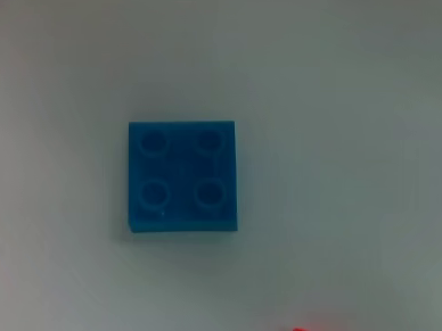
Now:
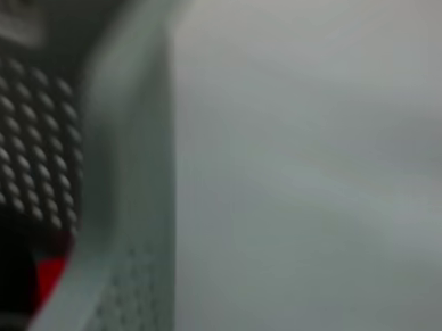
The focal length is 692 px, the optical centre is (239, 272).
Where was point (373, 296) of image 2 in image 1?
out of view
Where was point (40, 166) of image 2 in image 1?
out of view
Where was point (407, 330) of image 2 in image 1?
out of view
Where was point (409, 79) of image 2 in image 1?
out of view
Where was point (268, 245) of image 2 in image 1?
out of view
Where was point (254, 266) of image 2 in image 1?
out of view
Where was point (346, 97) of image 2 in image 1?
out of view
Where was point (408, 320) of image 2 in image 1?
out of view
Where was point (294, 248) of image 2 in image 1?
out of view
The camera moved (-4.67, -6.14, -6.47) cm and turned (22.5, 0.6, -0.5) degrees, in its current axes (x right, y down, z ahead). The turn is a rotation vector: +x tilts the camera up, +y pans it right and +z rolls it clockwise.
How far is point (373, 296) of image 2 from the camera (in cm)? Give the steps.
Same point in image 1: out of view, so can't triangulate
Depth by eye ≈ 34.5 cm
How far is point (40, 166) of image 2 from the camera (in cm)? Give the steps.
Same point in image 1: out of view, so can't triangulate
Depth by eye ≈ 28.9 cm
